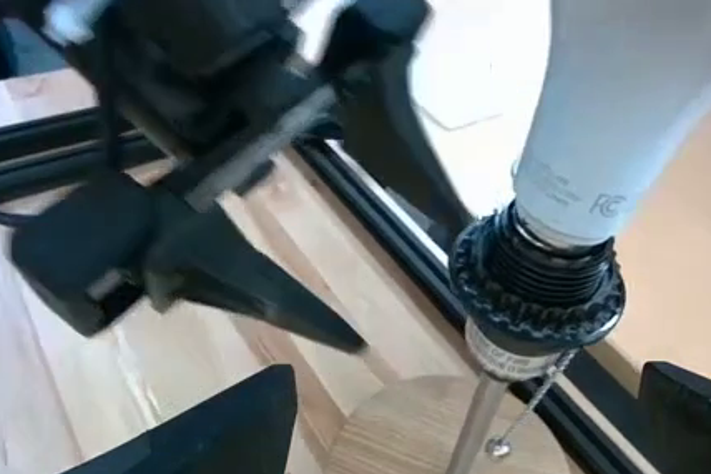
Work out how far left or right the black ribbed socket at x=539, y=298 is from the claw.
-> 0.017 m to the right
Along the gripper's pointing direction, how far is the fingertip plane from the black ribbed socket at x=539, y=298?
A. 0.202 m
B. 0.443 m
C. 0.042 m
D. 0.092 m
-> C
